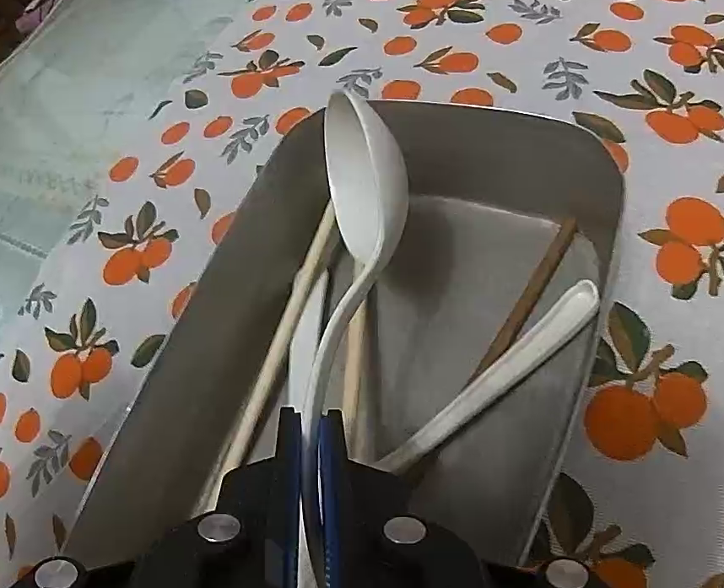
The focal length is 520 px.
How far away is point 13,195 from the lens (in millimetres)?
365

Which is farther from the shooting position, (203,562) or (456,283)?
(456,283)

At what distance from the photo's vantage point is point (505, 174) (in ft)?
0.61

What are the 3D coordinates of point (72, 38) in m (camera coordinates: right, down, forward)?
(-0.351, -0.323, 0.518)

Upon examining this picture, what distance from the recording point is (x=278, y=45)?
12.78 inches

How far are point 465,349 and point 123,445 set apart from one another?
120 mm

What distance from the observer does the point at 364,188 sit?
0.16 metres

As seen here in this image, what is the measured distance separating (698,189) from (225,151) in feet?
0.80

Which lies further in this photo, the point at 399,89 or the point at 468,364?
the point at 399,89

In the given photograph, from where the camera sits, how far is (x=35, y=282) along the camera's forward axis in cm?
28.2

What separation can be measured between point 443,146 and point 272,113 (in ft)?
0.45

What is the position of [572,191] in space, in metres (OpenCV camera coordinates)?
(0.076, -0.036, 0.173)

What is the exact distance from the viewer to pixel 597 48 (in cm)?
24.0

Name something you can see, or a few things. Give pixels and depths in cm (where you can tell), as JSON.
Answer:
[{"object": "white fork handle", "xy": [515, 363], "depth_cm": 16.7}, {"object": "large white spoon", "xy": [368, 177]}, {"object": "brown chopstick", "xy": [537, 283], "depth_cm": 18.5}, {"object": "grey tray", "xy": [532, 143], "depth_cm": 16.6}]

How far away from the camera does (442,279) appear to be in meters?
0.20

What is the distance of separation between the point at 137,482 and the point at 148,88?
32.5 cm

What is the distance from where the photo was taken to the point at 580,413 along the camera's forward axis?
0.528ft

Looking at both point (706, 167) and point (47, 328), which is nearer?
point (706, 167)
